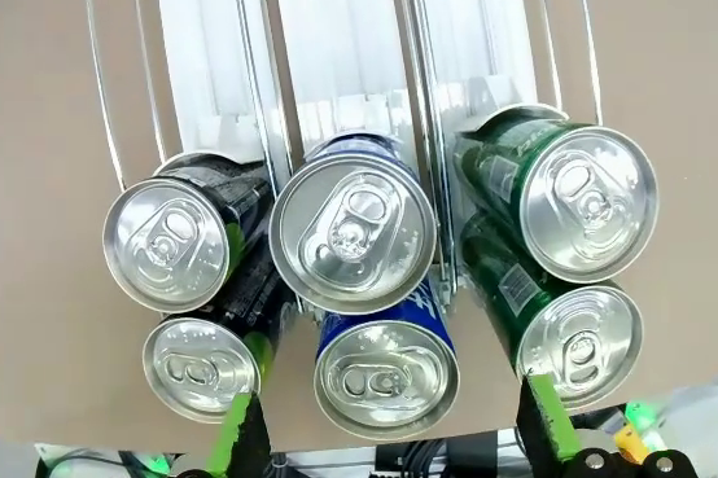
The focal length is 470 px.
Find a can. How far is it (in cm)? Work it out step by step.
Location: (351, 222)
Opposite edges: (276, 265), (423, 191)
Size in the image = √((423 - 276)² + (265 - 191)²) = 165 px
Real size ≈ 5.1 cm
Depth = focal length × real size / size in the image = 470 × 5.1 / 165 = 14.5 cm
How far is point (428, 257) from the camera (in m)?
0.144
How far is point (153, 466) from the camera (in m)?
0.541
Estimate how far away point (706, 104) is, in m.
0.249
